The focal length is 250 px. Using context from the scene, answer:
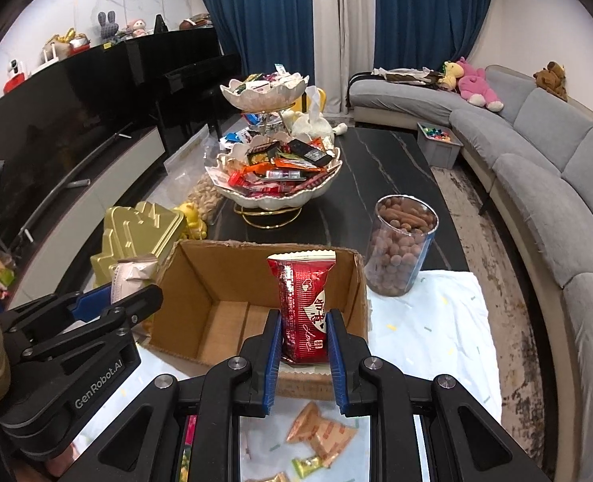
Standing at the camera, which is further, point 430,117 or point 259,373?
point 430,117

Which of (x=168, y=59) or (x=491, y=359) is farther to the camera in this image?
(x=168, y=59)

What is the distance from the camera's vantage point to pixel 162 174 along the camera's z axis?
1.619m

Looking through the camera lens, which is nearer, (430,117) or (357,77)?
(430,117)

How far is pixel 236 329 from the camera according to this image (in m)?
0.363

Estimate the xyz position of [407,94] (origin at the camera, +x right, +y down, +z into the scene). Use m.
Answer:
(0.786, -1.072, 1.424)

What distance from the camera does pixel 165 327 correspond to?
10.45 inches

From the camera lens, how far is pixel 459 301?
360 millimetres

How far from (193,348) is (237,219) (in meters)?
0.319

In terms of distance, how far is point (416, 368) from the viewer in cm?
30.2

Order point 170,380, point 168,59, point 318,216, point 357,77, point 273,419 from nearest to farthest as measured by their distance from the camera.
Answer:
point 170,380, point 273,419, point 318,216, point 168,59, point 357,77

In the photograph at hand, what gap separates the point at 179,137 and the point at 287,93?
5.555ft

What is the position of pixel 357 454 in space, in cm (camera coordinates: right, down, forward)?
(7.8, 28.0, 22.6)

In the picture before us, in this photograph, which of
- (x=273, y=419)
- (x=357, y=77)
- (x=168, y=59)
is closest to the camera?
(x=273, y=419)

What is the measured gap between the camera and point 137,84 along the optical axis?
120.4 centimetres

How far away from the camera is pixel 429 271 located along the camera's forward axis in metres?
0.419

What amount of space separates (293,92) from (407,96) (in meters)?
1.450

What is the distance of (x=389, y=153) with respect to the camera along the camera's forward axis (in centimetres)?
75.7

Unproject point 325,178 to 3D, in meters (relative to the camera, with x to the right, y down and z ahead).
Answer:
(0.055, -0.122, 0.467)

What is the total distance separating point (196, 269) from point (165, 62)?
204.6cm

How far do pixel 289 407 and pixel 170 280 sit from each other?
0.767 feet

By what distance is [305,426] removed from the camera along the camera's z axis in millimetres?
242

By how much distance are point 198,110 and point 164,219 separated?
1.770 m
